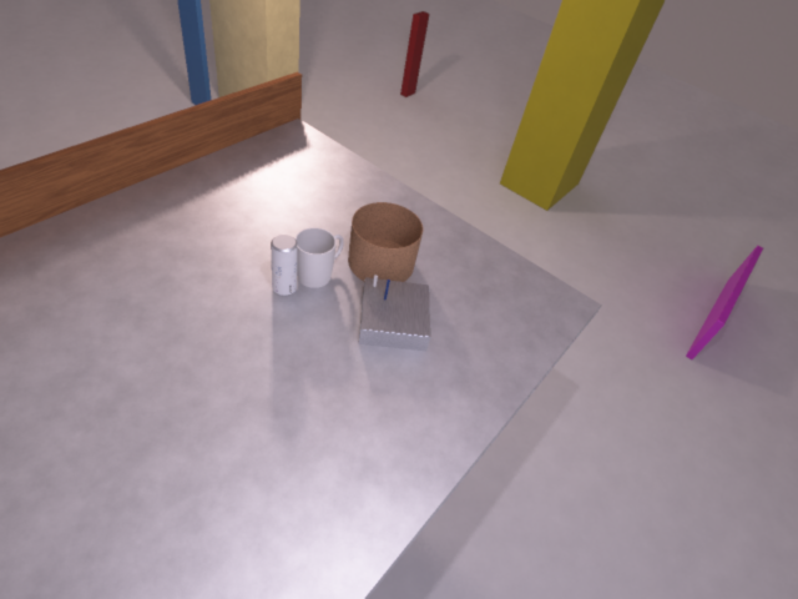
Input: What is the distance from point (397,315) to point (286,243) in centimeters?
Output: approximately 26.7 centimetres
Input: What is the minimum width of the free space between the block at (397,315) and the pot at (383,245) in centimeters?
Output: approximately 2.4 centimetres
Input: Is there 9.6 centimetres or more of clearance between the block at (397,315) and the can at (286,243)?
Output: yes
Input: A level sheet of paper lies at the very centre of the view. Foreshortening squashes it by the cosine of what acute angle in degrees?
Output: approximately 44 degrees
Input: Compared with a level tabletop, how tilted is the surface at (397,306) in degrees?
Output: approximately 0 degrees
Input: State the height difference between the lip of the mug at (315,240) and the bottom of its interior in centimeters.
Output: approximately 9.7 centimetres
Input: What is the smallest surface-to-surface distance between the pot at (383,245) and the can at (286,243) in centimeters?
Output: approximately 13.4 centimetres
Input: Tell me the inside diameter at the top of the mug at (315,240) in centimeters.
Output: approximately 8.2 centimetres
